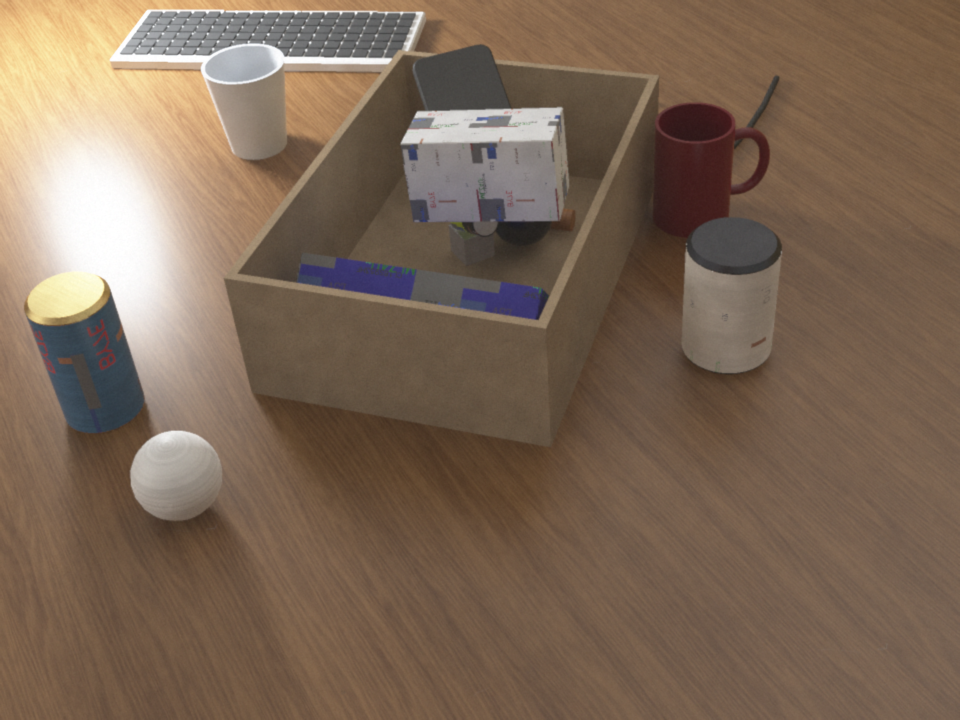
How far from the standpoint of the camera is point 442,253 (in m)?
1.20

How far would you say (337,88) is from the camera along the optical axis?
1464 mm

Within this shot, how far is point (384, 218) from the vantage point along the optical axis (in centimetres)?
125.4

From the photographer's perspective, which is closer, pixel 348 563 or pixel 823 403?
pixel 348 563

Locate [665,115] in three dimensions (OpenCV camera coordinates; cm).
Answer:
(17.0, -22.5, 118.3)

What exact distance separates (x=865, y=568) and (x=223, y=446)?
498 millimetres

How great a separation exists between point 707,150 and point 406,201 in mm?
306

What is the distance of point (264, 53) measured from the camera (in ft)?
4.42

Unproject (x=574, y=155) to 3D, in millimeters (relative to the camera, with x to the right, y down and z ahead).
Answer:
(93, -202, 1272)

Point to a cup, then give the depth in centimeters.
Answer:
[249, 101], 130.4 centimeters

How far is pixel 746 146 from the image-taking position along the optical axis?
1315 millimetres

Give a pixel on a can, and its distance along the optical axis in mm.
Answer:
(730, 294), 997 mm

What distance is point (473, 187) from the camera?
3.516 feet

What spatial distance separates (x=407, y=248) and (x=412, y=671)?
1.563 ft

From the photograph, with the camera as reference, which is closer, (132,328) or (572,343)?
(572,343)

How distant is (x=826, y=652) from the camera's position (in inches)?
33.23

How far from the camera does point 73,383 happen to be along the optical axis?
3.312 ft

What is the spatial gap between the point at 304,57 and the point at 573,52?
312mm

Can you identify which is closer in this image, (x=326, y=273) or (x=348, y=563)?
(x=348, y=563)
